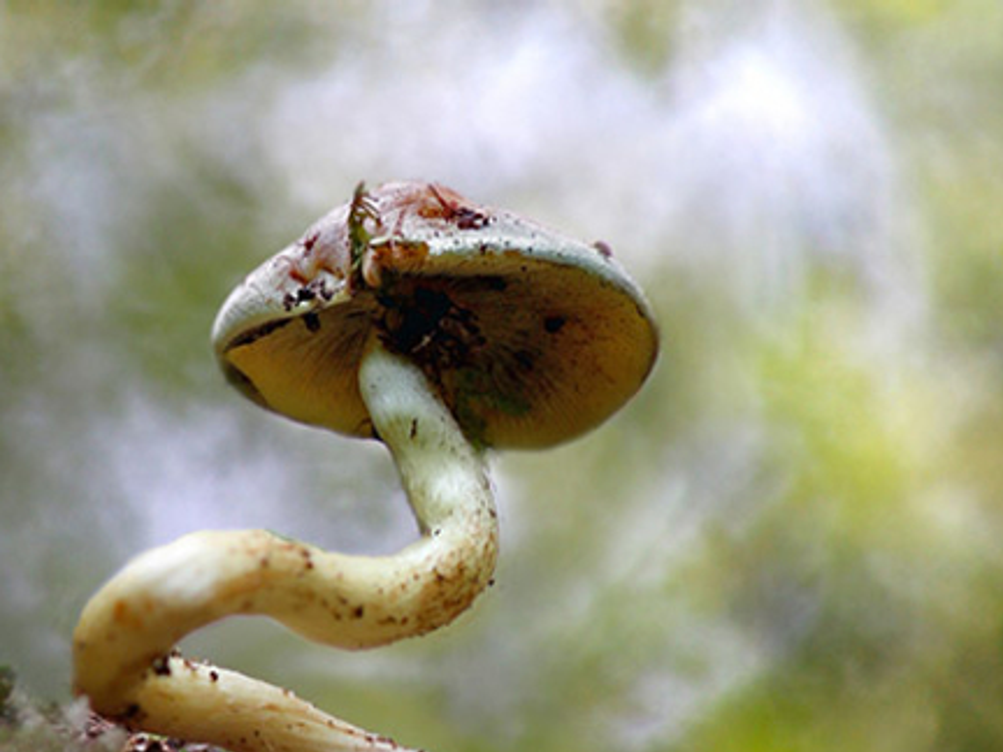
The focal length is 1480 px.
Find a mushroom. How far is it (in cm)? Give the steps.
Position in the image: (400, 379)
Endpoints: (233, 750), (511, 217)
Span in the image = sqrt((511 - 233)^2 + (750 - 217)^2) = 601 px
True span ≈ 6.3 cm
Depth = focal length * true span / span in the image = 1480 * 6.3 / 601 = 15.5 cm
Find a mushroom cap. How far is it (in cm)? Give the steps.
Position in the image: (444, 316)
Endpoints: (226, 302), (653, 335)
Span in the image = sqrt((653 - 226)^2 + (335 - 302)^2) = 428 px
True span ≈ 4.8 cm
Depth = focal length * true span / span in the image = 1480 * 4.8 / 428 = 16.6 cm
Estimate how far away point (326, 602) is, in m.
0.137
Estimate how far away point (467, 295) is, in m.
0.167
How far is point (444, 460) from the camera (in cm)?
16.1
